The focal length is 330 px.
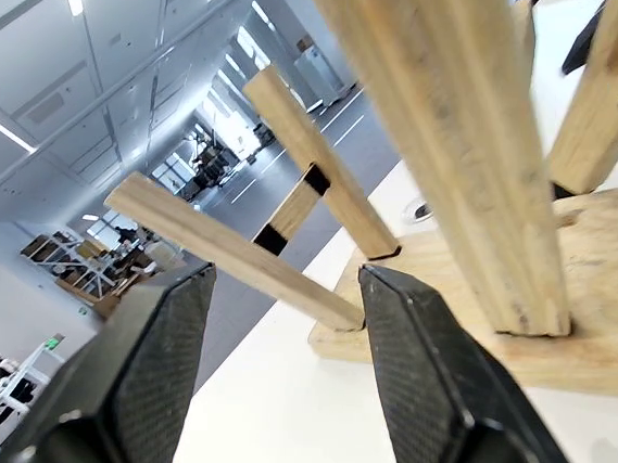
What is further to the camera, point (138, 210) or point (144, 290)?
point (138, 210)

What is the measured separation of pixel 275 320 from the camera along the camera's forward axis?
17.69 inches

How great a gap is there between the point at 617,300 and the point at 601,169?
10.2cm

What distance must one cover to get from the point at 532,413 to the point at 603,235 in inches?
8.26

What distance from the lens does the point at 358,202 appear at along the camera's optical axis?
314mm

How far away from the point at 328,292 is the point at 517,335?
0.13 m

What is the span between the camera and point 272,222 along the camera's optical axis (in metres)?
0.27

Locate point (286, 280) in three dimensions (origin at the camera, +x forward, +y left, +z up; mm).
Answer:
(254, 18, -38)

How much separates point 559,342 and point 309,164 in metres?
0.22

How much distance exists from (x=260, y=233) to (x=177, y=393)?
0.20 metres

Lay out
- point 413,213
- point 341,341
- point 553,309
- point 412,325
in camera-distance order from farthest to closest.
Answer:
1. point 413,213
2. point 341,341
3. point 553,309
4. point 412,325

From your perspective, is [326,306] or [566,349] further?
[326,306]

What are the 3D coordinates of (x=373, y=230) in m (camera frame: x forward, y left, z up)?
(0.324, -0.062, 0.001)

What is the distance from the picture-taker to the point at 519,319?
17.7cm

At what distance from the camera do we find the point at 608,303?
17.3 cm

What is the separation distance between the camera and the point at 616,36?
0.17 metres

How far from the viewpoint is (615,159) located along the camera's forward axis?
8.72 inches

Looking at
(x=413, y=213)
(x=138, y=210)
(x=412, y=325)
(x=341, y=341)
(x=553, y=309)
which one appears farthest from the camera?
(x=413, y=213)

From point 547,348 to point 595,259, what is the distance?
2.53 inches

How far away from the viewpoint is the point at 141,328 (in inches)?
2.31

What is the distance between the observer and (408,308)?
68 millimetres

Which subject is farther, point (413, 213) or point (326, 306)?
point (413, 213)

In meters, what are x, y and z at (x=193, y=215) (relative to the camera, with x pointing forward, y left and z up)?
(0.227, 0.080, 0.011)
